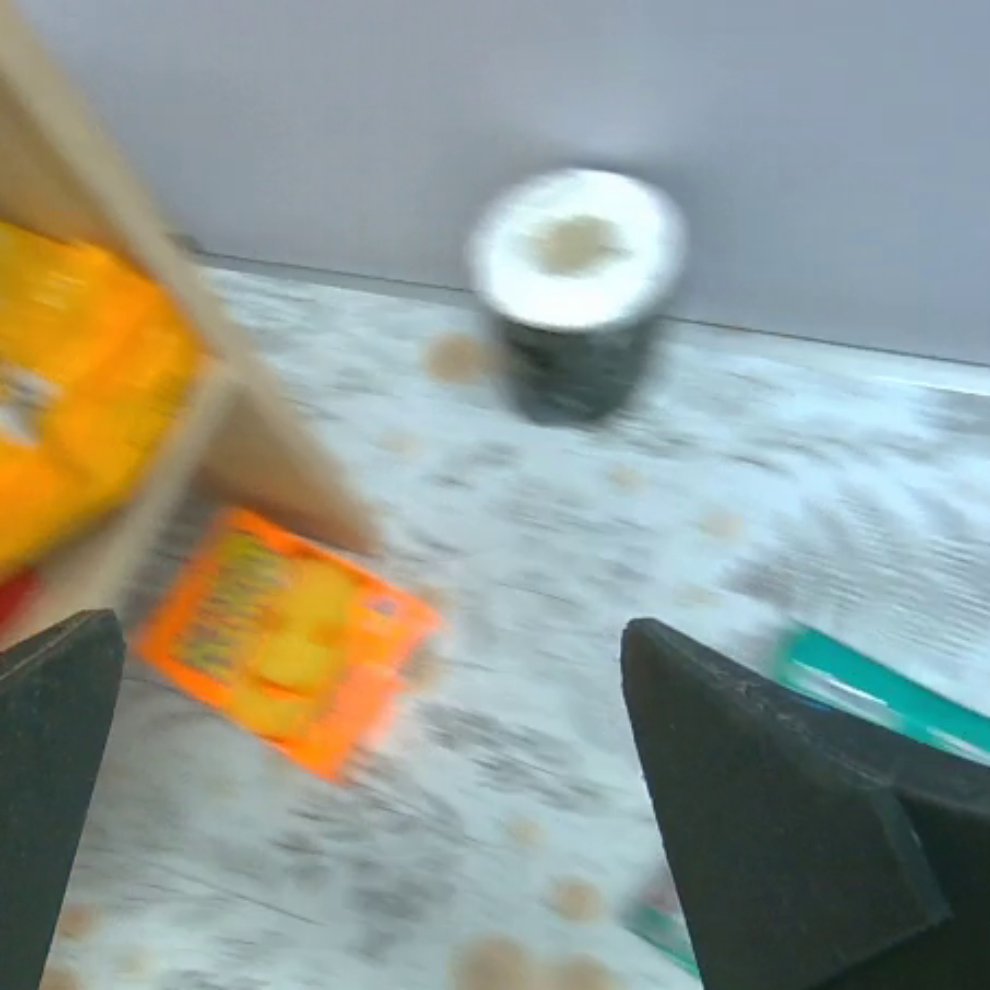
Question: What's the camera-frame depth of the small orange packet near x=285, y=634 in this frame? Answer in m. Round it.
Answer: About 0.46 m

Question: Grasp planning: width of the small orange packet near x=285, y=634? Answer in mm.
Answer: About 141 mm

